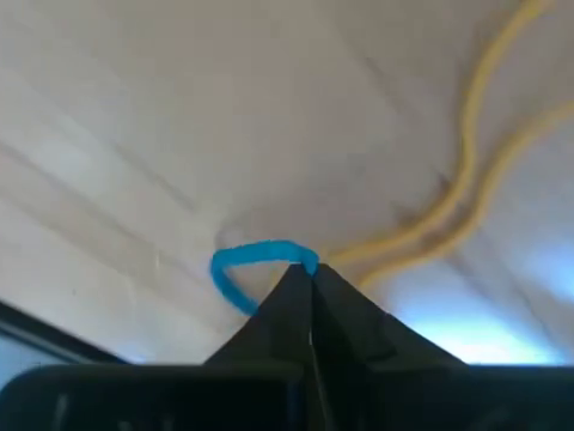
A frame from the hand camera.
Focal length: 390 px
Checking pixel <550, 390> against pixel <403, 261>, the farther from the camera turns out to be pixel <403, 261>.
The distance of pixel <261, 38> from pixel <410, 114> is about 4.2 centimetres.
Along the camera's viewing axis, pixel <273, 275> is 14.9 centimetres out.
Ranking pixel <261, 38> and pixel <55, 243> by depth, the farther comes out as pixel <55, 243>.
